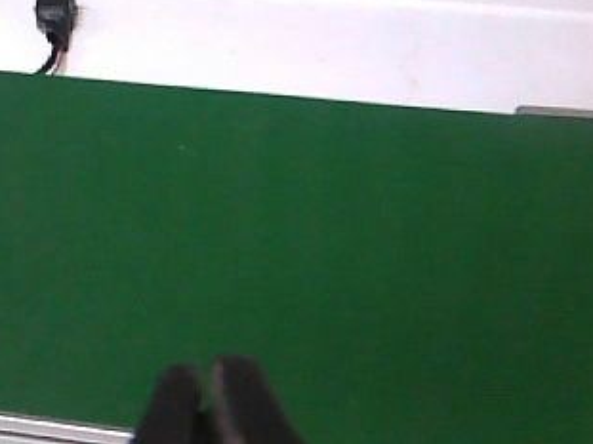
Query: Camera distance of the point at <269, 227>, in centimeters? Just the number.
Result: 33
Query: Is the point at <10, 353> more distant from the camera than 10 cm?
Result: yes
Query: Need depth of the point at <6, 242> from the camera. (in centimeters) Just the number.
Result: 32
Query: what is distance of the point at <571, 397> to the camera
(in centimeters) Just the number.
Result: 29
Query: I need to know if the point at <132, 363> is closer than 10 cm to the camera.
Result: no
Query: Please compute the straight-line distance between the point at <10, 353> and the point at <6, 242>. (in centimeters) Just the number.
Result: 5
